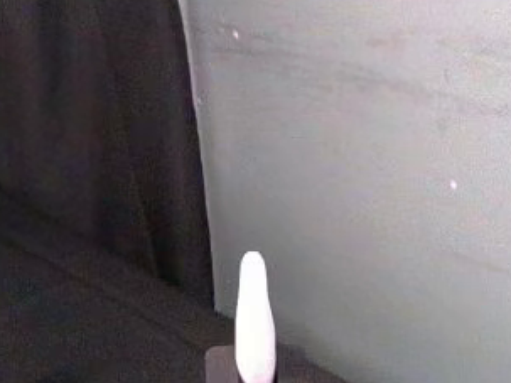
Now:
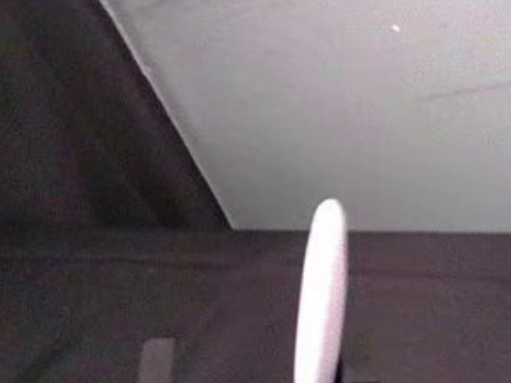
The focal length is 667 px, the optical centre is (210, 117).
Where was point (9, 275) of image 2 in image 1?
[14, 273]
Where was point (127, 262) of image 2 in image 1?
[139, 320]
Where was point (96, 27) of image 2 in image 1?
[167, 45]
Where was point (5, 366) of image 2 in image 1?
out of view
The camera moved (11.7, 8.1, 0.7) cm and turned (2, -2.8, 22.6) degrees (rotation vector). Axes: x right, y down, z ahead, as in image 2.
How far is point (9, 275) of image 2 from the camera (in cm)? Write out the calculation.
In image 1: (14, 273)
Lens distortion: small
Corrected for the turn = (14, 273) rotated by (-2, 2.8, -22.6) degrees = (125, 353)
Parallax in x = 125 - 9 = 116 px
Pixels from centre = 125 - 210 = -85 px
Depth = (focal length × move right - pixels from centre × move ahead) / parallax = (667 × 11.7 - (-85) × 0.7) / 116 = (7803.9 - (-59.5)) / 116 = 7863.4 / 116 = 67.8 cm
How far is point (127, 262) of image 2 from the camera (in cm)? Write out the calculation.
In image 1: (139, 320)
Lens distortion: small
Corrected for the turn = (139, 320) rotated by (-2, 2.8, -22.6) degrees = (259, 350)
Parallax in x = 259 - 127 = 132 px
Pixels from centre = 259 - 210 = 49 px
Depth = (focal length × move right - pixels from centre × move ahead) / parallax = (667 × 11.7 - 49 × 0.7) / 132 = (7803.9 - 34.3) / 132 = 7769.6 / 132 = 58.9 cm
